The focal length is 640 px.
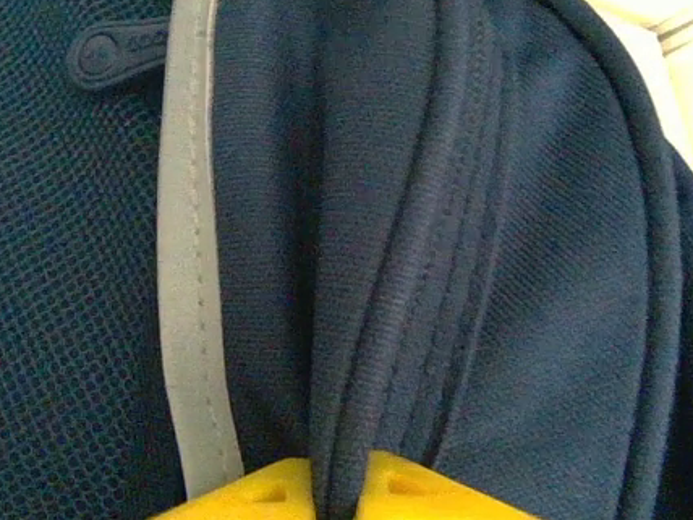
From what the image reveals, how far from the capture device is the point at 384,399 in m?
0.084

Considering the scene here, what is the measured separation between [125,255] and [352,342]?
50 mm

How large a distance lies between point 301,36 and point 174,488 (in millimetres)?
80

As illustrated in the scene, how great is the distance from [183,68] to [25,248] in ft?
0.143

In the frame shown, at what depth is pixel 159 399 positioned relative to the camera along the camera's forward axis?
0.348 feet

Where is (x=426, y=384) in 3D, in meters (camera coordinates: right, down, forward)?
(0.013, 0.020, 0.101)

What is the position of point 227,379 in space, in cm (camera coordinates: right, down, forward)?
(-1.8, 1.8, 9.8)

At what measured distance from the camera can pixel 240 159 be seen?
104mm

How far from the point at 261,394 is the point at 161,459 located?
0.022 metres

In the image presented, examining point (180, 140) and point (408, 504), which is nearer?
point (408, 504)

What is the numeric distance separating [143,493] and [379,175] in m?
0.064

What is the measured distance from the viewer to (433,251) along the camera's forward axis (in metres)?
0.092

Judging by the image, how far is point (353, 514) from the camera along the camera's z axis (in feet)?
0.253

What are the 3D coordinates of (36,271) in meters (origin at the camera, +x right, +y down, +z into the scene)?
(-0.056, 0.002, 0.113)

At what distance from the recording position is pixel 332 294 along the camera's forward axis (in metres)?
0.089

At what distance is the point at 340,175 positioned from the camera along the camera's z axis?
9.5cm

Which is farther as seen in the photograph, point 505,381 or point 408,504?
point 505,381

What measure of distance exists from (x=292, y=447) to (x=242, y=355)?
0.63 inches

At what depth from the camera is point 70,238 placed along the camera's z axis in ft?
0.372

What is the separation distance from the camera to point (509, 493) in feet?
0.375

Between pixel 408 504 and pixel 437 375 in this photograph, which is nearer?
pixel 408 504
